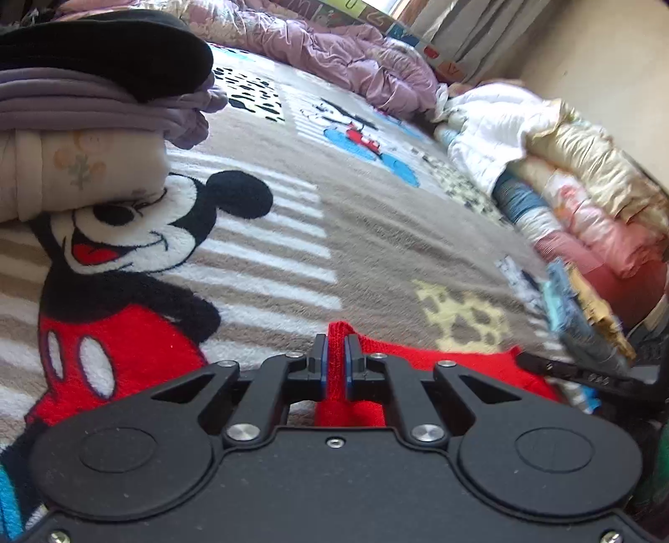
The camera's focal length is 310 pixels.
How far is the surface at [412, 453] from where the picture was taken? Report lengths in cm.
5.4 centimeters or so.
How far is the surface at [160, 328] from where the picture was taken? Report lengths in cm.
It's roughly 12.7 centimeters from the lens.
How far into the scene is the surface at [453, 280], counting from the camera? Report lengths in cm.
Roughly 31.4 centimeters from the viewpoint.
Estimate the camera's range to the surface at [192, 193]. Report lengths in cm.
20.4 centimeters.
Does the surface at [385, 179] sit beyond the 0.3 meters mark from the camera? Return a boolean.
True
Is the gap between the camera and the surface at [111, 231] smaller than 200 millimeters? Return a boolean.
True
